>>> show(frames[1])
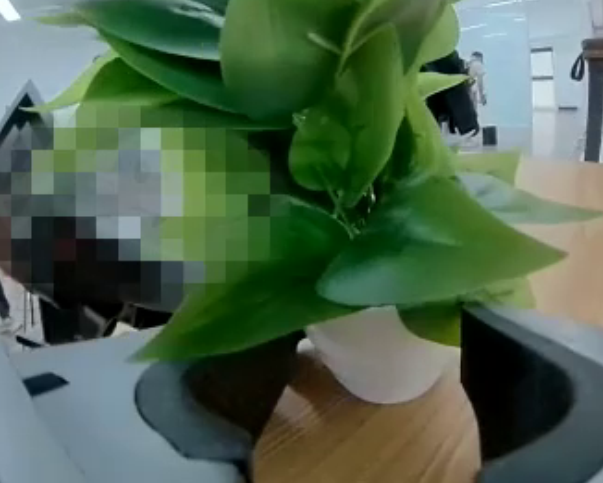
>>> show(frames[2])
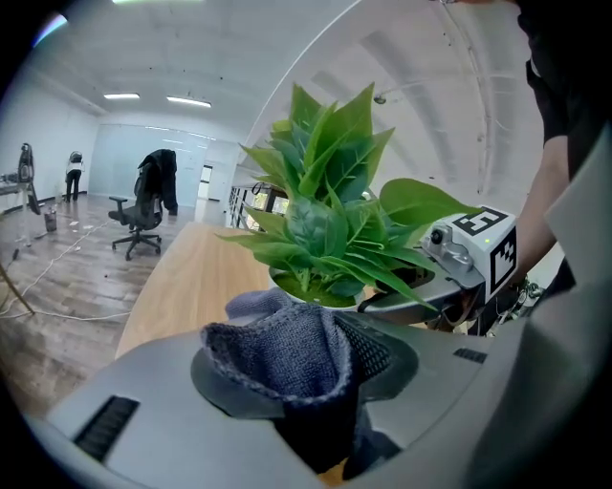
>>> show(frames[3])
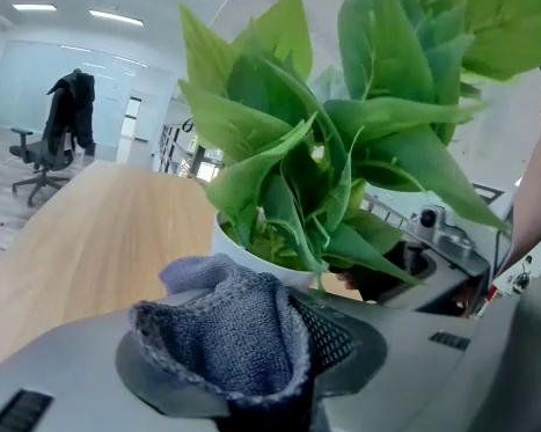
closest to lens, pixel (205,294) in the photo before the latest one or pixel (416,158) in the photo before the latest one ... pixel (205,294) in the photo before the latest one
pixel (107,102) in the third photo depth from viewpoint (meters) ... 2.7
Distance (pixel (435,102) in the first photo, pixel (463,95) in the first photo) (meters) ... 0.2
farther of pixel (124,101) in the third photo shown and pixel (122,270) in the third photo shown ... pixel (124,101) in the third photo shown
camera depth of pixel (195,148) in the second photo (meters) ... 3.4
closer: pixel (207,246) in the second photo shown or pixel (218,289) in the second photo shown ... pixel (218,289) in the second photo shown
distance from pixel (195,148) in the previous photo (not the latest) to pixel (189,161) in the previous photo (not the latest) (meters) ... 0.5
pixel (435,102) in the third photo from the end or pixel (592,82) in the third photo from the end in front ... pixel (592,82) in the third photo from the end
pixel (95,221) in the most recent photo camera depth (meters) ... 0.2
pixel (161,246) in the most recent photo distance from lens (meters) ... 0.2
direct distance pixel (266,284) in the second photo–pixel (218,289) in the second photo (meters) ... 0.1
